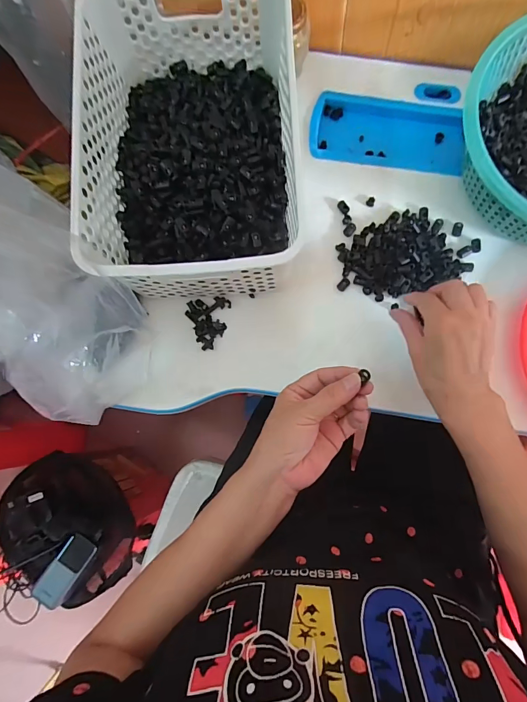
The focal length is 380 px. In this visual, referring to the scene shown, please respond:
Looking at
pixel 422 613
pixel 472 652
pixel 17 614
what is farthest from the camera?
pixel 17 614

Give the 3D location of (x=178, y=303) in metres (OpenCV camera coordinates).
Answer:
(-0.096, -0.051, 0.454)

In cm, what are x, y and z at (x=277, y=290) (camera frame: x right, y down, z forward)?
(1.8, -6.7, 45.3)

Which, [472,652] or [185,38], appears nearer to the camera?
[472,652]

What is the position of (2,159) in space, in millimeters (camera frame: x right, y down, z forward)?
(-298, -215, 489)

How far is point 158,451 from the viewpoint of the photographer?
1.09 m

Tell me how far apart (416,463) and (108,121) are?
50.9cm

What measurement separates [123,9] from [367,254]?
36.9 cm

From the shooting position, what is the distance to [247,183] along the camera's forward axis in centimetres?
42.3

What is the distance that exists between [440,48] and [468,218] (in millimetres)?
230

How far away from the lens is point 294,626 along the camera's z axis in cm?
22.0

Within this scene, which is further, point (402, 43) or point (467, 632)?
point (402, 43)

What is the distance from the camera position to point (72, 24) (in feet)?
1.42

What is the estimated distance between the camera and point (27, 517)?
26.49 inches

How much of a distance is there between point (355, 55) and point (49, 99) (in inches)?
15.11

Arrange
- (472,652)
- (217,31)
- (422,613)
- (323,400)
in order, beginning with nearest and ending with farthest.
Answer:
(472,652)
(422,613)
(323,400)
(217,31)

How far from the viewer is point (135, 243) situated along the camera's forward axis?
446 millimetres

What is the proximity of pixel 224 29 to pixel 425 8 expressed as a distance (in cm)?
23.2

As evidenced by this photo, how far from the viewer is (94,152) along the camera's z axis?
1.380 ft

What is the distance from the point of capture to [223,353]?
0.45 meters

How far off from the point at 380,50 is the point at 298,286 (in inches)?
13.41

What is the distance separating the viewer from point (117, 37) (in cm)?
47.9

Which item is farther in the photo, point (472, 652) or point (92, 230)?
point (92, 230)
